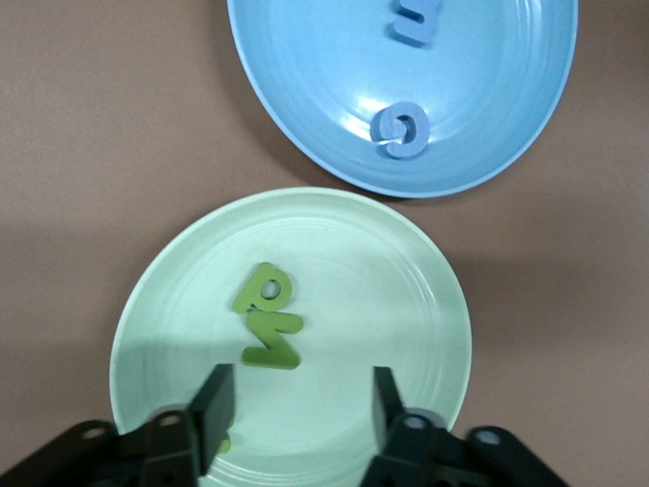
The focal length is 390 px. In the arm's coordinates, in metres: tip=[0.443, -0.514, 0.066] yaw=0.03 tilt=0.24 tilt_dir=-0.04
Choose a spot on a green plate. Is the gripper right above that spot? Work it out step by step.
Green plate: pixel (426, 304)
Going straight down, the gripper lands at: (283, 344)
Error right in the image ≈ 0.091 m
Error up in the image ≈ 0.016 m
Image right, in the arm's axes = (cos(yaw), sin(yaw)) = (cos(0.03), sin(0.03)) = (1.000, 0.030)
Image up, in the arm's axes = (-sin(yaw), cos(yaw)) = (-0.030, 1.000)
Move = error right × image right + error up × image up = 0.091 × (1.000, 0.030) + 0.016 × (-0.030, 1.000) = (0.091, 0.019) m
Goal = tip + move = (0.443, -0.514) + (0.091, 0.019) = (0.534, -0.495) m
Distance to move = √(0.091² + 0.019²) = 0.093 m
Lined up (within 0.02 m)? 0.093 ≥ 0.02, so no
